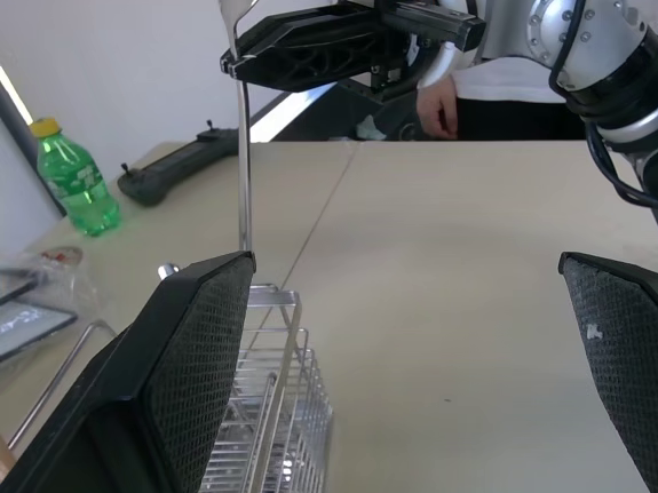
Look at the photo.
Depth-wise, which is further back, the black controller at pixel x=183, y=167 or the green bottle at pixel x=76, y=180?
the black controller
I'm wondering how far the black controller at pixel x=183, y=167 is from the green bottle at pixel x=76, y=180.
156 millimeters
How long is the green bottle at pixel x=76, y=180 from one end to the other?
159 millimeters
